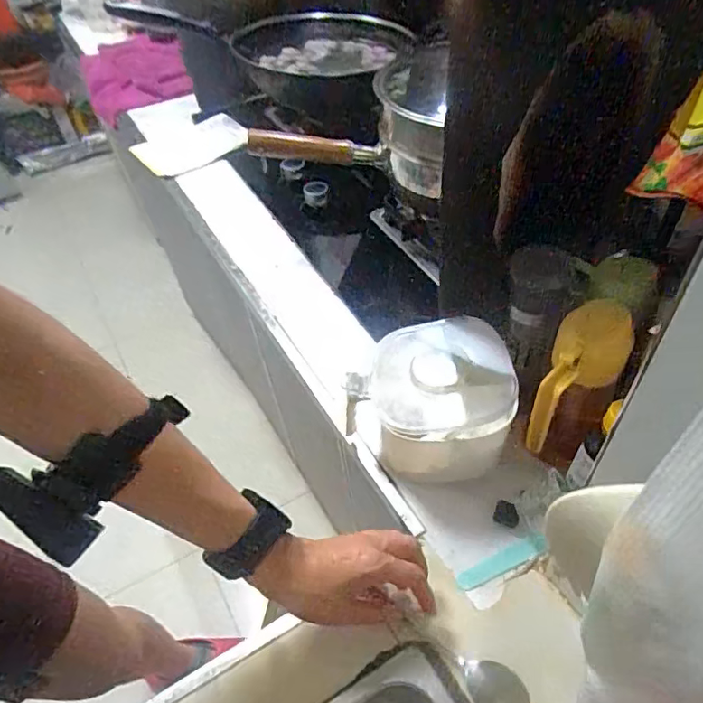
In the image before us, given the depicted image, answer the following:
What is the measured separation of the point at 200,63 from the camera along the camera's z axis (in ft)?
3.672

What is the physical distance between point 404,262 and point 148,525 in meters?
0.952

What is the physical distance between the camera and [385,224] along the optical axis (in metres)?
0.858

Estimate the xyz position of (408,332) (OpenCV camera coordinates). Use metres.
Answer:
(0.063, -0.019, 0.572)

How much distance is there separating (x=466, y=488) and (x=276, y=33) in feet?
3.388

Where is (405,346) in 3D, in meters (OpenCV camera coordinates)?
(0.058, -0.003, 0.558)

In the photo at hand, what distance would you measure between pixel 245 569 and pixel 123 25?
61.94 inches

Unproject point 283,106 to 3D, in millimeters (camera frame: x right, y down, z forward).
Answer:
(-114, -439, 1060)

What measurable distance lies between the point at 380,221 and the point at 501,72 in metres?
0.358

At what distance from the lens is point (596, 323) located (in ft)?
1.449

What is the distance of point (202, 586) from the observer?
1.328 meters

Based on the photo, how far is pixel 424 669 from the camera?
0.419 metres

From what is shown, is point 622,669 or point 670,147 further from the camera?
point 670,147

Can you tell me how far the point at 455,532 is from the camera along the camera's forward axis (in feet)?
1.674

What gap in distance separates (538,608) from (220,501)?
11.61 inches

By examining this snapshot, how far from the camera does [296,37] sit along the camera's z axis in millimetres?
1183

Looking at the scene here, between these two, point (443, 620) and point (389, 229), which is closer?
point (443, 620)

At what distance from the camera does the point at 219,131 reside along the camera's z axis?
3.660ft

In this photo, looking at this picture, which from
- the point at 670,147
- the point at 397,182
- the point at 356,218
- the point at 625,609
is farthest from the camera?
the point at 356,218

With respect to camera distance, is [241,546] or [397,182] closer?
[241,546]

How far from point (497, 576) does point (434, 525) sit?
7.8 cm

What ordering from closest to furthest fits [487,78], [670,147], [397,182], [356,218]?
[670,147] → [487,78] → [397,182] → [356,218]

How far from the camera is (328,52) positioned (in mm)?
1163
